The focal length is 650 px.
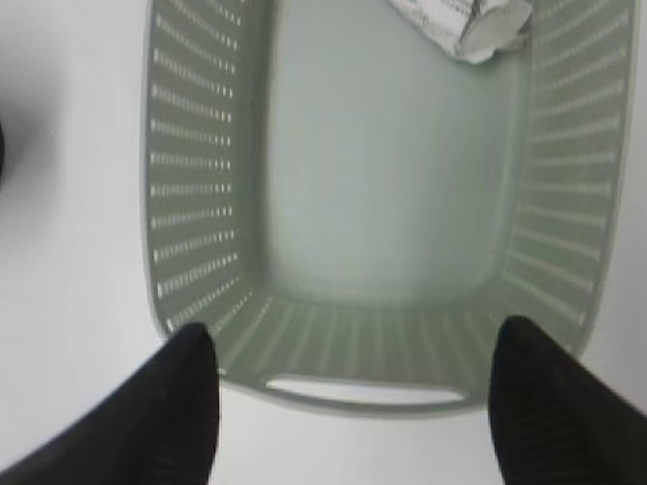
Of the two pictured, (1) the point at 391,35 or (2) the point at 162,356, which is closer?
(2) the point at 162,356

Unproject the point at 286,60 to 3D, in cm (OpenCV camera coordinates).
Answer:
(-1.5, -7.7, 27.7)

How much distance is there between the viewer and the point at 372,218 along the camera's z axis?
283 millimetres

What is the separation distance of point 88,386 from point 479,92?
0.697ft

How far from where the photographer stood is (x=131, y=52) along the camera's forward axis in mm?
282

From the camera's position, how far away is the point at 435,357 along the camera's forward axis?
24.2 cm

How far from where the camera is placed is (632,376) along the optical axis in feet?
0.927

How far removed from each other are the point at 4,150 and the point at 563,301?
0.772ft

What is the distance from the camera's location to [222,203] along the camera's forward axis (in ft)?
0.864

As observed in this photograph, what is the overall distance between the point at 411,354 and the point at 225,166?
104 millimetres

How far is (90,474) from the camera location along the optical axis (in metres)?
0.076

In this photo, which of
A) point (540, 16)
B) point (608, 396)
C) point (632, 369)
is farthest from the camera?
point (632, 369)

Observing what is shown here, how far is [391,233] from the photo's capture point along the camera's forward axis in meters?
0.283

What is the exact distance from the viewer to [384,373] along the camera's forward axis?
0.766 ft

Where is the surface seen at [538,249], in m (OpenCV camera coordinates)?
(0.084, 0.003, 0.252)

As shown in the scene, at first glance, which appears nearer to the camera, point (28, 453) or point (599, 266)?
point (599, 266)

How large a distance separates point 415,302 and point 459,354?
47 millimetres

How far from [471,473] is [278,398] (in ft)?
0.408

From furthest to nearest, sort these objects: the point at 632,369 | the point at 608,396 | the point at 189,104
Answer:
the point at 632,369, the point at 189,104, the point at 608,396

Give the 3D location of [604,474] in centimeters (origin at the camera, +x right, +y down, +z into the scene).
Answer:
(3.1, 2.6, 7.2)

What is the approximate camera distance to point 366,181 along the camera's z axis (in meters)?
0.281

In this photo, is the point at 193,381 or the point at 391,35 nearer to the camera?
the point at 193,381

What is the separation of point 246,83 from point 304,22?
3.6 cm
